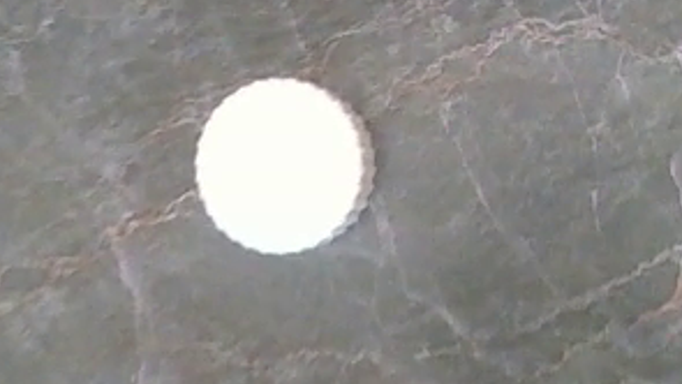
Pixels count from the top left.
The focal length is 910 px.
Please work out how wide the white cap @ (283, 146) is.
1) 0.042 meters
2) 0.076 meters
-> 1
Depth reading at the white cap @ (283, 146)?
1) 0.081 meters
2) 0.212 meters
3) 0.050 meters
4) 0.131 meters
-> 2
